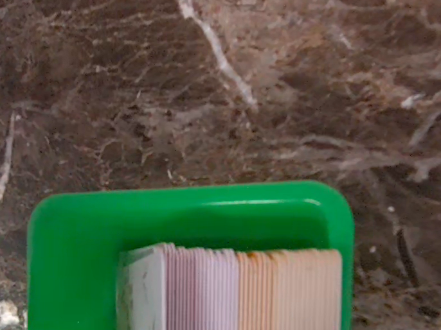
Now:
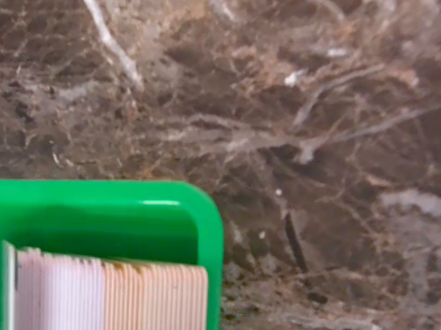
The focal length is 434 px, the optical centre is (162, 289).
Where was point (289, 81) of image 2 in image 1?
[405, 104]
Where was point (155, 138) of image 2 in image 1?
[267, 157]
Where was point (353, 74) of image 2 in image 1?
out of view
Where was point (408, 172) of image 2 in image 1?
out of view
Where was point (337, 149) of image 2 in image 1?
out of view
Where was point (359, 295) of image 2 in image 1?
out of view
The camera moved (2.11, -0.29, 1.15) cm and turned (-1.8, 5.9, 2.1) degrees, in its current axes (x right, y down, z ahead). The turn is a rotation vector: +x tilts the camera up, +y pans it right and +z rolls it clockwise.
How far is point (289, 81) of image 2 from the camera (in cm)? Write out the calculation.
In image 1: (405, 104)
Lens distortion: small, but non-square pixels can throw off triangulation
Depth ≈ 12.3 cm
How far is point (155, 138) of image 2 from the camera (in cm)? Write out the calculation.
In image 1: (267, 157)
Lens distortion: small, but non-square pixels can throw off triangulation
Depth ≈ 13.6 cm
